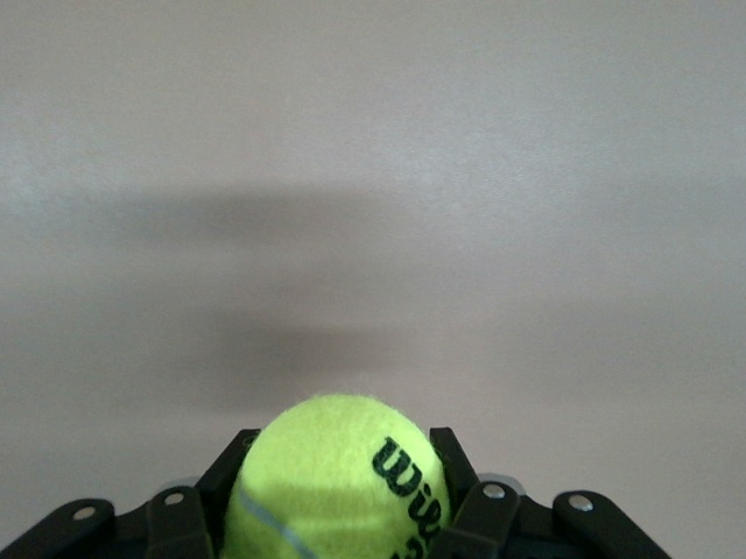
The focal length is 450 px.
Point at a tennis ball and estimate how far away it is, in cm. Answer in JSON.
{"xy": [340, 480], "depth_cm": 10.6}
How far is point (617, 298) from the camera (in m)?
0.291
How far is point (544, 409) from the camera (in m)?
0.306
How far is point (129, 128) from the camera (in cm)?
26.2
